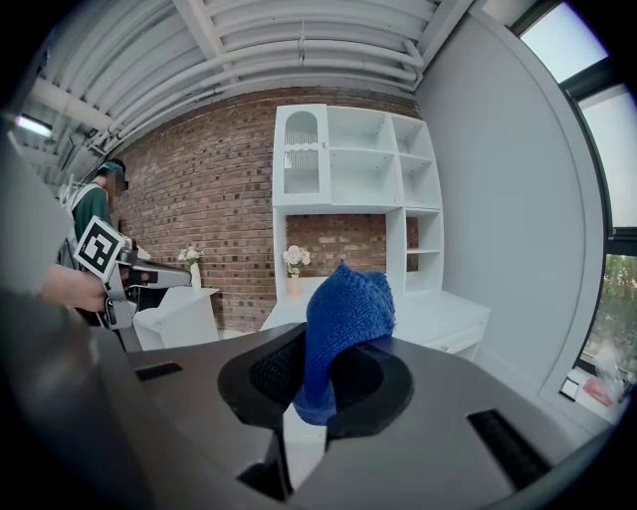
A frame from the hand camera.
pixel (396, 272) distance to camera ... 87 cm
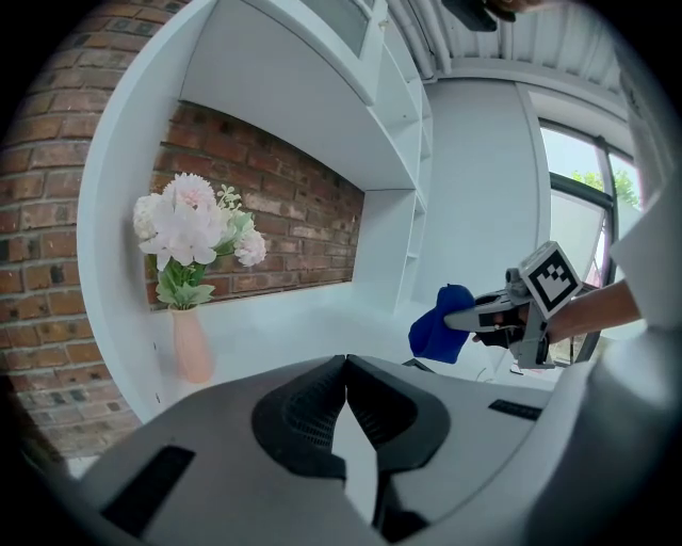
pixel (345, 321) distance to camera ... 52 cm
